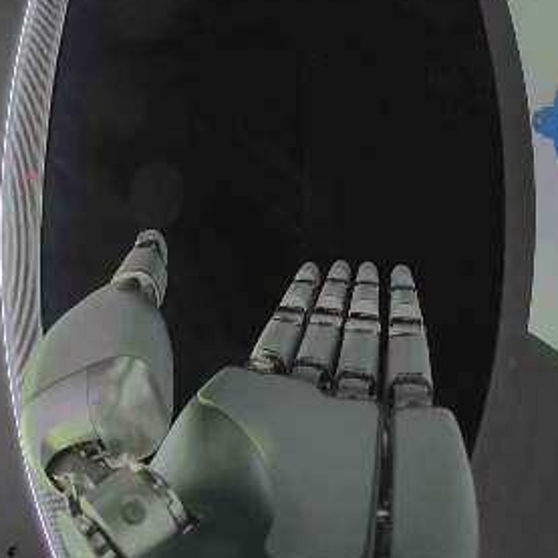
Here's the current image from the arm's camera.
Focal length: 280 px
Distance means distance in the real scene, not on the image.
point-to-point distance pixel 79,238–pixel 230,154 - 838 mm
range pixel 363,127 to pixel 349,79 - 112 mm
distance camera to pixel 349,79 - 619 mm
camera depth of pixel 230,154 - 749 mm
